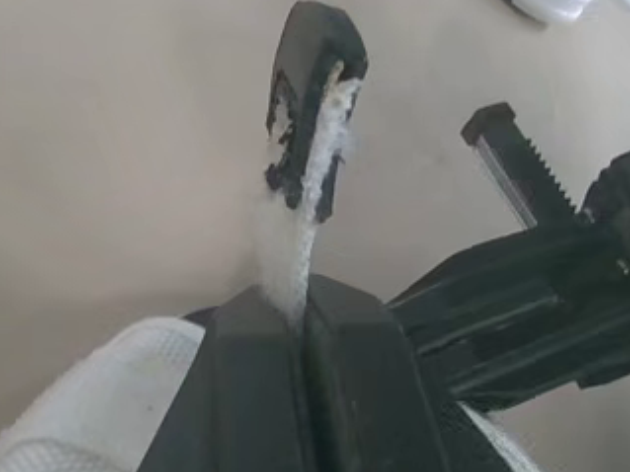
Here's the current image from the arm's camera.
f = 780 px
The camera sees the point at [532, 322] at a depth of 6.5 inches.
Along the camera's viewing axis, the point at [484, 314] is 6.4 inches out.
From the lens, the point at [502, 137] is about 8.2 inches away.
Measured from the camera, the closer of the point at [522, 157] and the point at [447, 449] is the point at [447, 449].
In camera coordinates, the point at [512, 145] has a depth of 8.1 inches.
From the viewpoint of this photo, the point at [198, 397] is 2.7 inches away.
